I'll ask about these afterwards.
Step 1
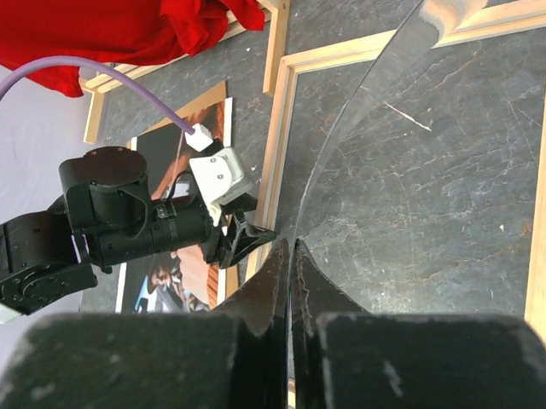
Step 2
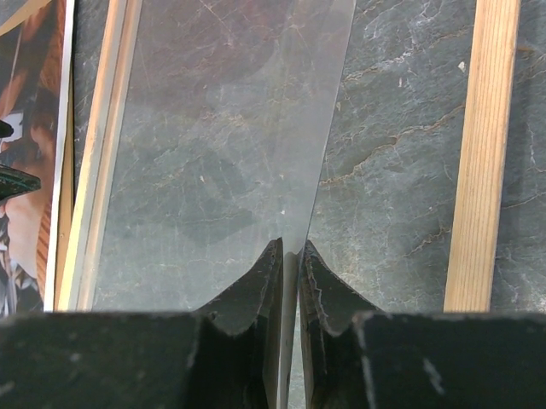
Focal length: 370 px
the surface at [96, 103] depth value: 349 millimeters
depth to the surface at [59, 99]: 417 millimeters
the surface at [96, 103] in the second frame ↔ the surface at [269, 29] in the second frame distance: 182 millimeters
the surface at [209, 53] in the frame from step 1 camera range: 664 millimeters
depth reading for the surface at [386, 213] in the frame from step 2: 206 millimeters
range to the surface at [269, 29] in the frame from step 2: 269 millimeters
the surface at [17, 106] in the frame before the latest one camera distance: 828 millimeters
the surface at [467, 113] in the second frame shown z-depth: 182 millimeters
